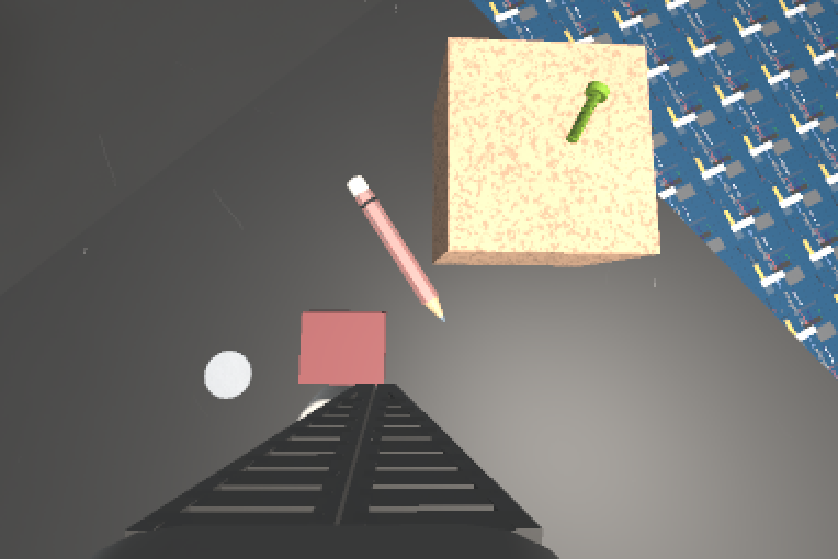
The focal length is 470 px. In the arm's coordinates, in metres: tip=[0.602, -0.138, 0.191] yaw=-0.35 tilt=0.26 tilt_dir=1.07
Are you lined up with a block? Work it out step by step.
Block: at (343, 347)
Where the gripper would land: (388, 341)
Error right in the image ≈ -0.021 m
Error up in the image ≈ 0.000 m
Image right, in the arm's axes = (cos(yaw), sin(yaw)) = (cos(-0.35), sin(-0.35)) = (0.939, -0.343)
Image up, in the arm's axes = (-sin(yaw), cos(yaw)) = (0.343, 0.939)
Move = error right * image right + error up * image up = -0.021 * (0.939, -0.343) + 0.000 * (0.343, 0.939) = (-0.020, 0.007) m
New position = tip + move = (0.602, -0.138) + (-0.020, 0.007) = (0.582, -0.131) m
Length of the move = sqrt((-0.020)^2 + 0.007^2) = 0.021 m
Lined up (within 0.02 m)? 0.021 >= 0.02, so no
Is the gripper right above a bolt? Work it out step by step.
Bolt: at (591, 101)
Where the gripper would land: (388, 341)
Error right in the image ≈ 0.083 m
Error up in the image ≈ 0.103 m
Image right, in the arm's axes = (cos(yaw), sin(yaw)) = (cos(-0.35), sin(-0.35)) = (0.939, -0.343)
Image up, in the arm's axes = (-sin(yaw), cos(yaw)) = (0.343, 0.939)
Move = error right * image right + error up * image up = 0.083 * (0.939, -0.343) + 0.103 * (0.343, 0.939) = (0.113, 0.068) m
New position = tip + move = (0.602, -0.138) + (0.113, 0.068) = (0.715, -0.070) m
Length of the move = sqrt(0.113^2 + 0.068^2) = 0.132 m
Lined up (within 0.02 m)? 0.132 >= 0.02, so no
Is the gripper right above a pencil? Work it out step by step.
Pencil: at (395, 244)
Where the gripper would land: (388, 341)
Error right in the image ≈ 0.004 m
Error up in the image ≈ 0.053 m
Image right, in the arm's axes = (cos(yaw), sin(yaw)) = (cos(-0.35), sin(-0.35)) = (0.939, -0.343)
Image up, in the arm's axes = (-sin(yaw), cos(yaw)) = (0.343, 0.939)
Move = error right * image right + error up * image up = 0.004 * (0.939, -0.343) + 0.053 * (0.343, 0.939) = (0.022, 0.048) m
New position = tip + move = (0.602, -0.138) + (0.022, 0.048) = (0.624, -0.090) m
Length of the move = sqrt(0.022^2 + 0.048^2) = 0.053 m
Lined up (within 0.02 m)? 0.053 >= 0.02, so no
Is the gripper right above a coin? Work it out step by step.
Coin: at (229, 373)
Where the gripper would land: (388, 341)
Error right in the image ≈ -0.084 m
Error up in the image ≈ -0.017 m
Image right, in the arm's axes = (cos(yaw), sin(yaw)) = (cos(-0.35), sin(-0.35)) = (0.939, -0.343)
Image up, in the arm's axes = (-sin(yaw), cos(yaw)) = (0.343, 0.939)
Move = error right * image right + error up * image up = -0.084 * (0.939, -0.343) + (-0.017) * (0.343, 0.939) = (-0.085, 0.013) m
New position = tip + move = (0.602, -0.138) + (-0.085, 0.013) = (0.517, -0.125) m
Length of the move = sqrt((-0.085)^2 + 0.013^2) = 0.086 m
Lined up (within 0.02 m)? 0.086 >= 0.02, so no
